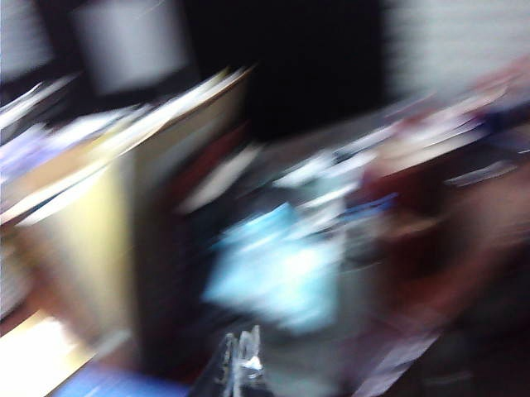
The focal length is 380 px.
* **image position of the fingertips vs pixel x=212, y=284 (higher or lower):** lower
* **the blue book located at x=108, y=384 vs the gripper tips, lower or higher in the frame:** lower
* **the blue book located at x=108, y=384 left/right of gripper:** left
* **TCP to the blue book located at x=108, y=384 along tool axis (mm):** 201
